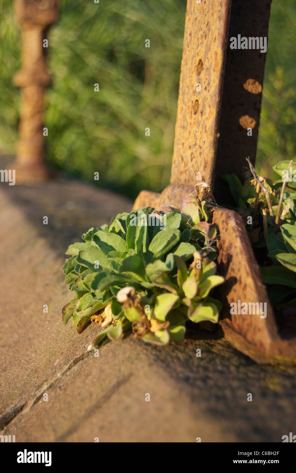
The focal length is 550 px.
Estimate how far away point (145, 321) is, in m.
0.463
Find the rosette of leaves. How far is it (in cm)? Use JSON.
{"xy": [144, 274], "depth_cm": 49.3}
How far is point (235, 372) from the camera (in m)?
0.436
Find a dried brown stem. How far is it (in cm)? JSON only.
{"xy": [281, 200], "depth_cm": 51.3}
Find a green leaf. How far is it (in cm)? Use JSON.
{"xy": [111, 281], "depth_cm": 47.5}
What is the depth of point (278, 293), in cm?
49.7
